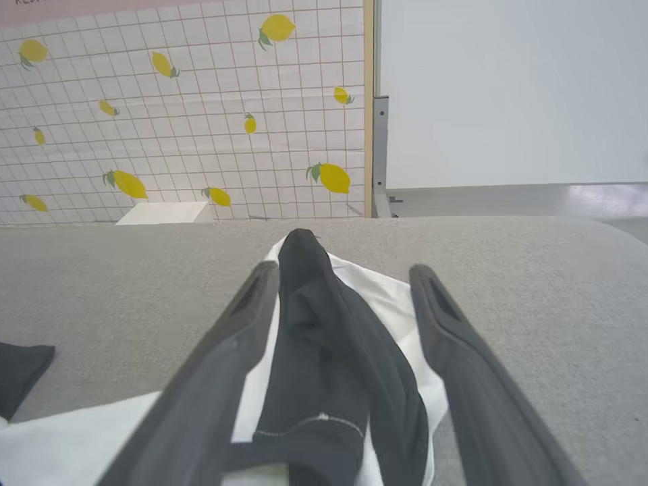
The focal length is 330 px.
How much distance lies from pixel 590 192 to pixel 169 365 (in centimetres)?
128.6

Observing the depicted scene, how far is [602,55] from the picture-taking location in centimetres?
77.0

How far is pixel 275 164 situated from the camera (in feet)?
2.75

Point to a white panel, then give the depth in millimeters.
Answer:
(541, 88), 826 millimeters

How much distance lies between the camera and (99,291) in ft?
1.03

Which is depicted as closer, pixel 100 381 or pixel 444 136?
pixel 100 381

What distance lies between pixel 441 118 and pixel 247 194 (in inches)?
22.19

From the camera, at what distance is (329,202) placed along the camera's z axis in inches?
34.76

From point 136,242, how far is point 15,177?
86.5 centimetres

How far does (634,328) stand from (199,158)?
2.839 feet

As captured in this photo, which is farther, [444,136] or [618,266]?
[444,136]

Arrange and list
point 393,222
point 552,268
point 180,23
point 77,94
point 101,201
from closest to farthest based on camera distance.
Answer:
point 552,268 → point 393,222 → point 180,23 → point 77,94 → point 101,201

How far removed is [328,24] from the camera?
2.142ft

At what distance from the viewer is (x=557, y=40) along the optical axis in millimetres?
764

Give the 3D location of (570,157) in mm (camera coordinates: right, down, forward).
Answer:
(707, -245, 920)

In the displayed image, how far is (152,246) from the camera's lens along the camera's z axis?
37.1cm

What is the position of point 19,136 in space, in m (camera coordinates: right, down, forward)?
(-0.791, -0.278, 0.844)

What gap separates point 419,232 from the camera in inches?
14.68
